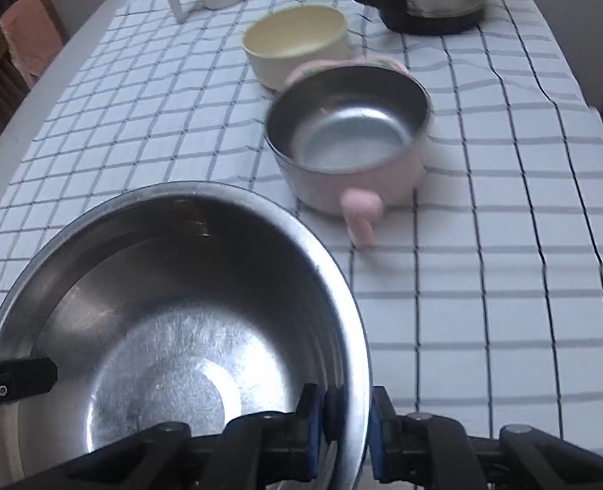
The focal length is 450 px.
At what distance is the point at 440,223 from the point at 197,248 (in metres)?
0.216

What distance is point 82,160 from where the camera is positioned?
0.497 meters

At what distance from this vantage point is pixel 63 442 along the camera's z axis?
17.3 cm

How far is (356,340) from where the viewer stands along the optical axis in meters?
0.130

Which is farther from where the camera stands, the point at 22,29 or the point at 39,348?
the point at 22,29

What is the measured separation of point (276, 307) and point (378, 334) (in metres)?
0.146

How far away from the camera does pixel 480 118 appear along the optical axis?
39.6 cm

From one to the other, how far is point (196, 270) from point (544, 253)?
10.04 inches

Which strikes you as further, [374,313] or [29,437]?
[374,313]

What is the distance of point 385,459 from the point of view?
0.090 m

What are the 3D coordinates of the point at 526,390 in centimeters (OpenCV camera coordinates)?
(14.6, 9.3, 25.9)

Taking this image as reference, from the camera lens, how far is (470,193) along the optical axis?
35.3cm

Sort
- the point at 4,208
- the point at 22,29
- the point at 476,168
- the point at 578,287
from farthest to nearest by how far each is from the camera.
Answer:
the point at 22,29 → the point at 4,208 → the point at 476,168 → the point at 578,287

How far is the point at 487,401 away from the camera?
0.262 metres

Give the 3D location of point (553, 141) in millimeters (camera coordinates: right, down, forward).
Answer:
(225, -99, 361)

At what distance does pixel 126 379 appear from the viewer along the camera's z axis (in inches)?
7.62

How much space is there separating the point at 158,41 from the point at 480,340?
24.07 inches

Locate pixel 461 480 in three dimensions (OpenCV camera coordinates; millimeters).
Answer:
(26, 39, 65)

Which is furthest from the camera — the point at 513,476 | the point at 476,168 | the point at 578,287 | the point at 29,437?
the point at 476,168

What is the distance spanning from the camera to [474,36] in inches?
18.71

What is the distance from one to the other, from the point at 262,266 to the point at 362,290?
0.537 feet

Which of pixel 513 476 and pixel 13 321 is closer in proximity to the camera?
pixel 513 476

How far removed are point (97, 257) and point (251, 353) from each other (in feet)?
0.273
